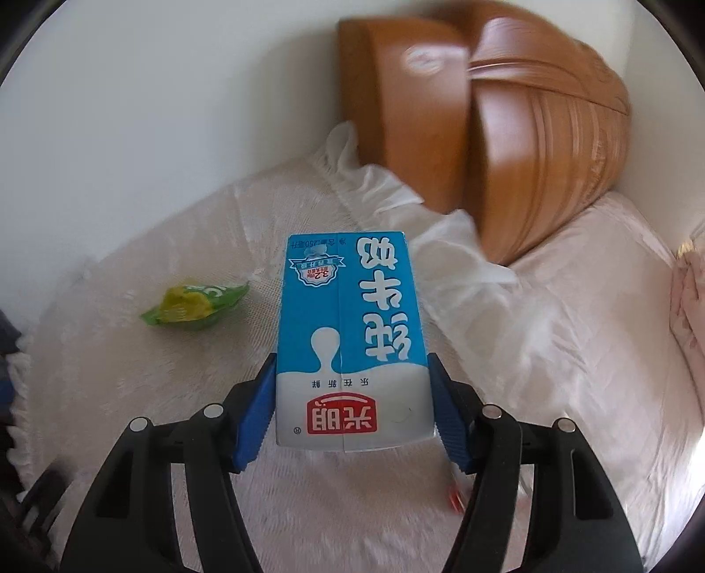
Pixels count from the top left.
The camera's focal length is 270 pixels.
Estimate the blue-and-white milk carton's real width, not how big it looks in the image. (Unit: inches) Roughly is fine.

It's about 2 in across.

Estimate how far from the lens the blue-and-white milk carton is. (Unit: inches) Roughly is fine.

The camera is 4 in from the blue-and-white milk carton.

